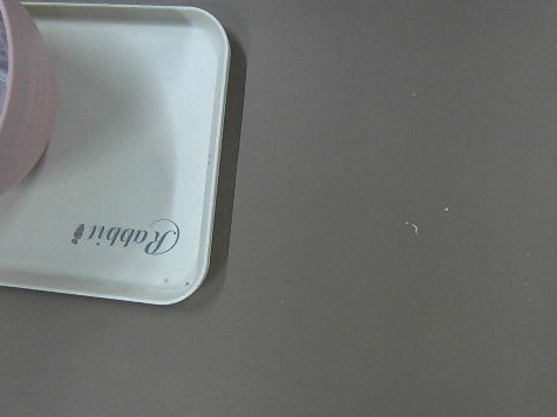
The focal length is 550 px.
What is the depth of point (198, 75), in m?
0.42
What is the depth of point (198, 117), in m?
0.41
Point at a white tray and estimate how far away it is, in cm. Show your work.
Location: (108, 169)
Opposite edges: (88, 295), (118, 5)
Size in pixels = √((118 - 88)² + (295 - 5)²) = 292 px
Physical size ≈ 22.7 cm
Depth = focal length · physical size / size in pixels = 550 · 22.7 / 292 = 42.8 cm
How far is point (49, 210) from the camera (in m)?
0.43
